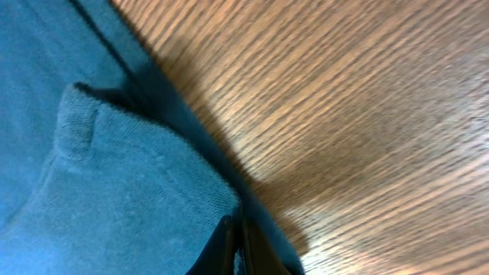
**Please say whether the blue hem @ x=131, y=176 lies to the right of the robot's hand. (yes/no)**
no

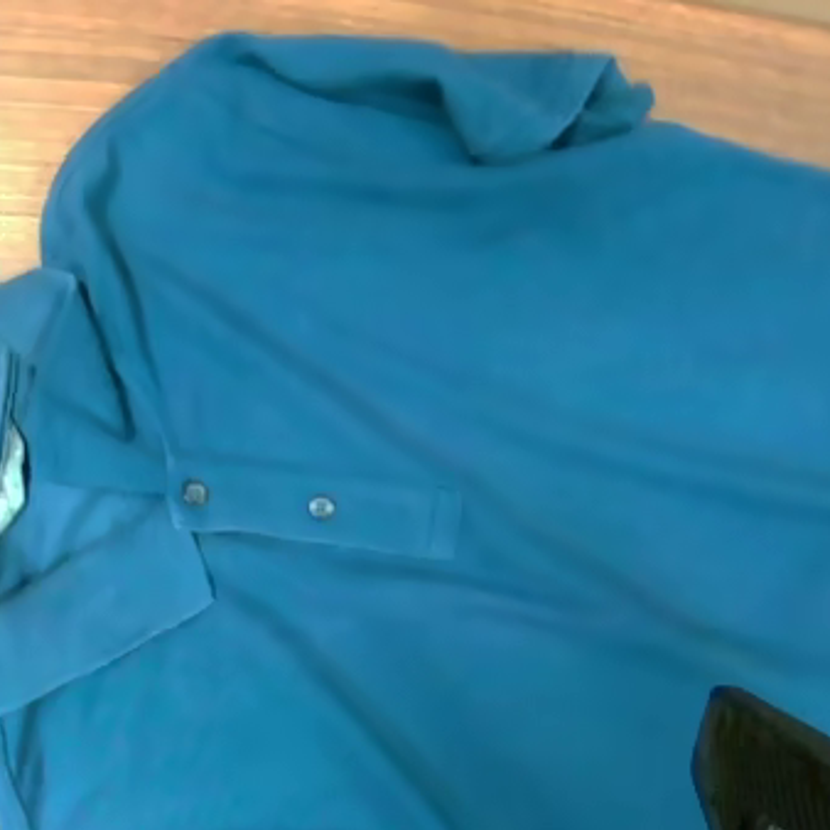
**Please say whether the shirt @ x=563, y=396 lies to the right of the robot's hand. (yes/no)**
yes

